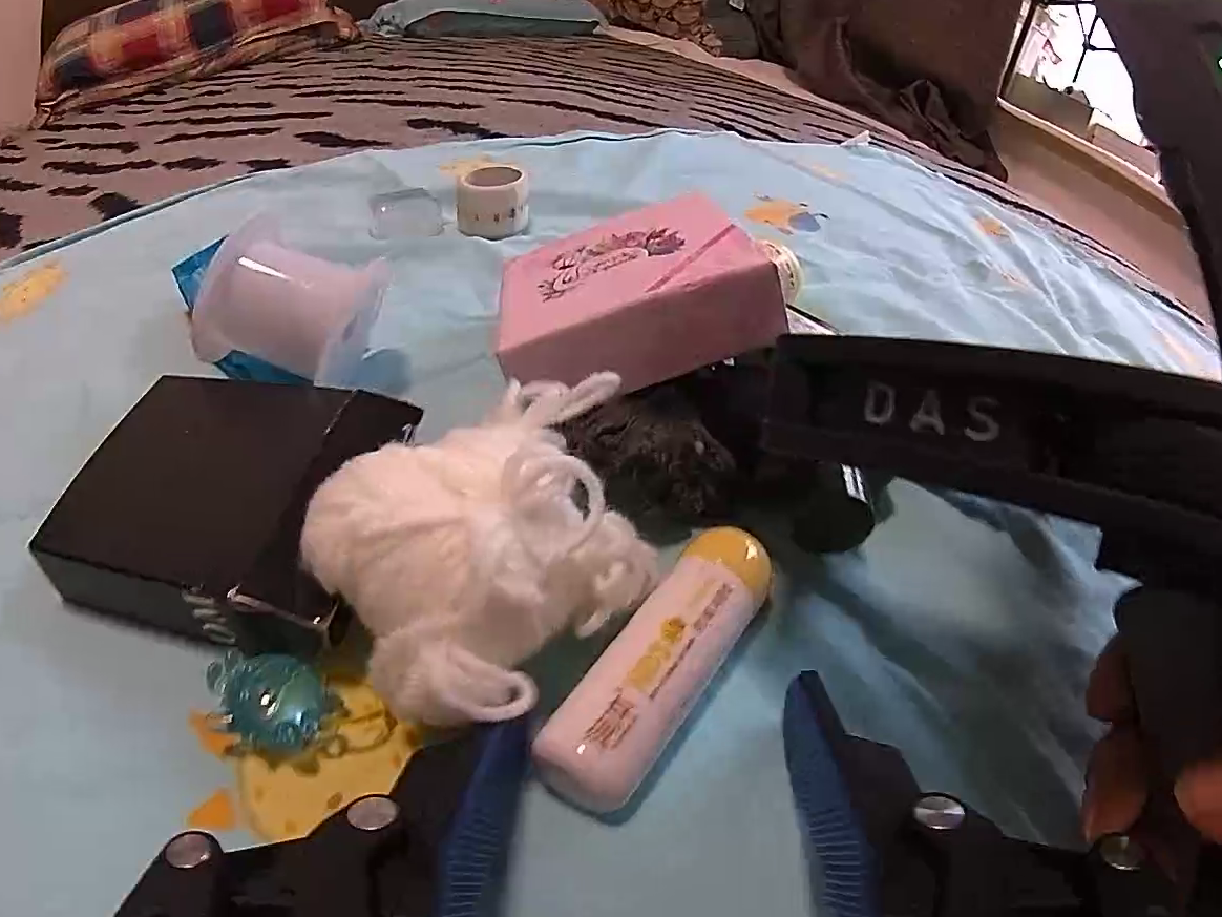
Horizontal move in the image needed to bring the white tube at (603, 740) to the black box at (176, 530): left.
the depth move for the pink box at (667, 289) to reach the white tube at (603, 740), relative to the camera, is closer
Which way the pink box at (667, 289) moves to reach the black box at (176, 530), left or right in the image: left.
